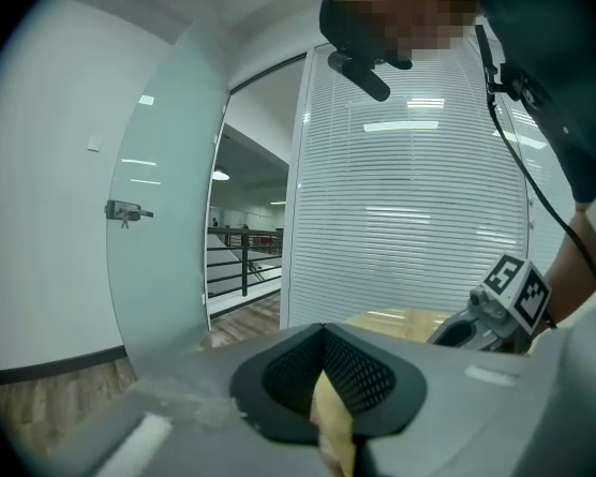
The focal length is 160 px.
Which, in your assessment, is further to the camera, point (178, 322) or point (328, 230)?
point (178, 322)

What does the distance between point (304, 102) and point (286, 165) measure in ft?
5.840

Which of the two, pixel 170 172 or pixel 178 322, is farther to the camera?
pixel 178 322

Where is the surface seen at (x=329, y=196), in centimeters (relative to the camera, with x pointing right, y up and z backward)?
(14.5, 19.5, -72.7)

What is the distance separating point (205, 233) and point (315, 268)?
1.083 m

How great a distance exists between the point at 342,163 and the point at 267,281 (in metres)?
2.362

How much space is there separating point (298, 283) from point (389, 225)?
0.506 m

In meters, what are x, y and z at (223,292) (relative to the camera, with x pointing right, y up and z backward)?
(-0.911, -0.645, -1.851)

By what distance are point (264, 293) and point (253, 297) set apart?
0.224m

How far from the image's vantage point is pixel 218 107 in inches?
44.91

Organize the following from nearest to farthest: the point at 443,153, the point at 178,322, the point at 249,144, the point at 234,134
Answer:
the point at 443,153, the point at 178,322, the point at 234,134, the point at 249,144

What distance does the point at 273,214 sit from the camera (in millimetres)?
3360

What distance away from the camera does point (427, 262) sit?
52.4 cm

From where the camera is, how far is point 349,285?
2.219 feet

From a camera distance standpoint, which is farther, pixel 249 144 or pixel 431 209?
pixel 249 144

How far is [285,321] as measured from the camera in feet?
2.729

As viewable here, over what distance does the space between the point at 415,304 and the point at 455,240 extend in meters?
0.308

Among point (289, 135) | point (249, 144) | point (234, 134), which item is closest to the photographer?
point (234, 134)

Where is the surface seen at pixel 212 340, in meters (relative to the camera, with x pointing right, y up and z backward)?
(-0.765, -0.887, -1.219)

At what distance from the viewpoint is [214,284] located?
179.4 cm

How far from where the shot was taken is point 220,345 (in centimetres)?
116.5

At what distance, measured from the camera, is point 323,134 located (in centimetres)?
74.3

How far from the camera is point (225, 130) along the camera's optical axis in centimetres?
160.6
